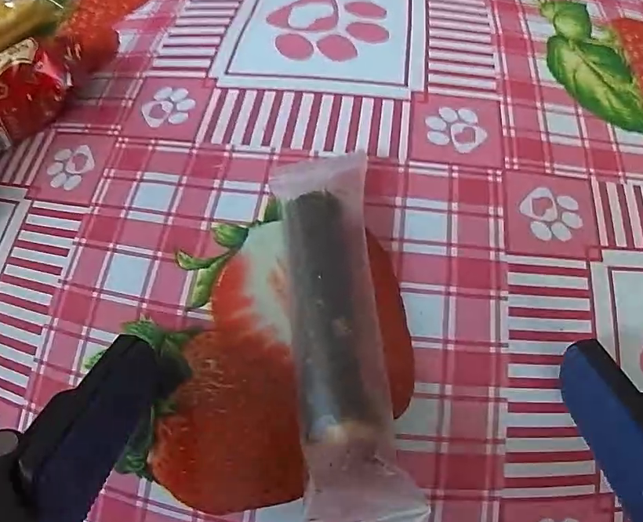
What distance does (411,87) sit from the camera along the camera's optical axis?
0.15 m

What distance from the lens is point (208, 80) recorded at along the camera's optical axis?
160 millimetres

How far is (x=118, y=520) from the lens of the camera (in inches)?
3.94

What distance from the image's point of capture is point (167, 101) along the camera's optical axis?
0.16m

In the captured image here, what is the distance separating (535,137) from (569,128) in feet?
0.05

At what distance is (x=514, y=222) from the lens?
129mm

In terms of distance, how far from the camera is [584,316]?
0.12m

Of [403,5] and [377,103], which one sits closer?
[377,103]

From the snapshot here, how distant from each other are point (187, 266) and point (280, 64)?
0.08 metres

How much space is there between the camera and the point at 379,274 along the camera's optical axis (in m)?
0.12

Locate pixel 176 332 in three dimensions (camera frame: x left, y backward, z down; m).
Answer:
(0.038, -0.122, 0.019)

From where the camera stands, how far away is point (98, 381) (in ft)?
0.28

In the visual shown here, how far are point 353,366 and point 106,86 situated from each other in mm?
139

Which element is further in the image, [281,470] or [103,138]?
[103,138]

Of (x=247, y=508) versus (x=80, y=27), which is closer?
(x=247, y=508)

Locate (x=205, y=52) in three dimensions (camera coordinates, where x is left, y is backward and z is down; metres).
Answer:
(0.045, -0.166, -0.077)

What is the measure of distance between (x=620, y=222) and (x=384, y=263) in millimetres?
74
